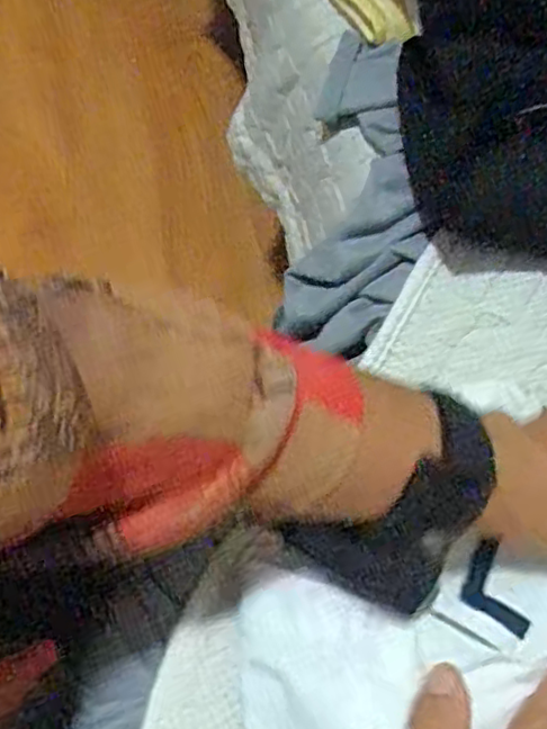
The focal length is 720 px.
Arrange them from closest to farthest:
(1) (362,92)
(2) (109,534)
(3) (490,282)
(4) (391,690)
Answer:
(2) (109,534) → (4) (391,690) → (3) (490,282) → (1) (362,92)

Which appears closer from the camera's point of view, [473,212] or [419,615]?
[419,615]

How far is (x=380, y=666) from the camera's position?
32.6 cm

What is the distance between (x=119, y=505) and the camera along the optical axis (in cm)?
24.9

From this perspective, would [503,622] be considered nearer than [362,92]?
Yes

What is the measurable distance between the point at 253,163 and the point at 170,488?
0.452 metres

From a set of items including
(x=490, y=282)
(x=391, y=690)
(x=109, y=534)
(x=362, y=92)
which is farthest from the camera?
(x=362, y=92)

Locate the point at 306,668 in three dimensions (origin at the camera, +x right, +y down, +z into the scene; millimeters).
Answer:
(15, 132, 324)

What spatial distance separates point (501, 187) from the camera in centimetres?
44.0

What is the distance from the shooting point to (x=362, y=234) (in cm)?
45.0

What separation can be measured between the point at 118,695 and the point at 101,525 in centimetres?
12.6

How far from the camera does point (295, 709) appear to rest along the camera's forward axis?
320 millimetres

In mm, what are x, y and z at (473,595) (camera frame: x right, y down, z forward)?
(93, 107, 342)

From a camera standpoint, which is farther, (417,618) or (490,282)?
(490,282)

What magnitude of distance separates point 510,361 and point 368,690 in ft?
0.645

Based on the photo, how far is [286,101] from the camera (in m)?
0.575

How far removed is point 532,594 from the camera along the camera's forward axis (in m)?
0.347

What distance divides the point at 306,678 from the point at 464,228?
267 mm

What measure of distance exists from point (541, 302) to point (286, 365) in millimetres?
239

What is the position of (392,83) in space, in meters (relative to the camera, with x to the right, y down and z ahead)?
(0.080, -0.190, 0.478)

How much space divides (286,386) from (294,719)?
0.161 meters

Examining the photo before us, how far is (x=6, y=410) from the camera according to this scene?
200mm

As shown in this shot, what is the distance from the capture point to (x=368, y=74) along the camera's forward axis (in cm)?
49.0
